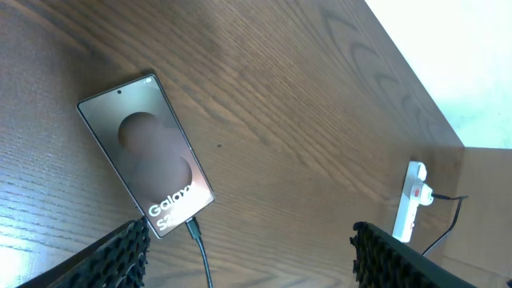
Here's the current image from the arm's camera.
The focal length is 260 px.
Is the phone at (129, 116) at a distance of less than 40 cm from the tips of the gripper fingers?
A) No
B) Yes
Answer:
B) Yes
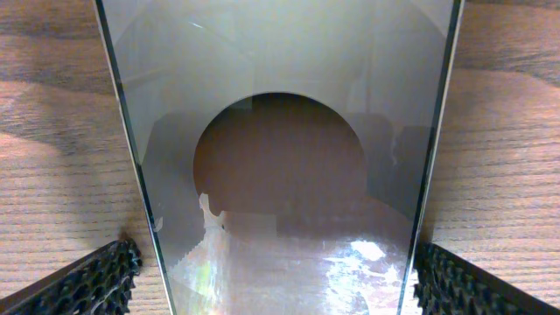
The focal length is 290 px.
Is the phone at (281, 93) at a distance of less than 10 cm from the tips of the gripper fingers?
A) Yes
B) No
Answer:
A) Yes
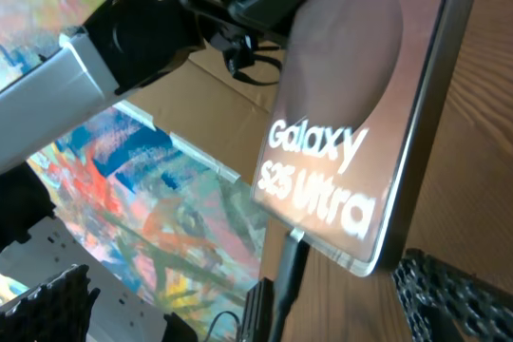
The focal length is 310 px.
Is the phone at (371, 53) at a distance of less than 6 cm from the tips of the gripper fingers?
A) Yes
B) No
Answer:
B) No
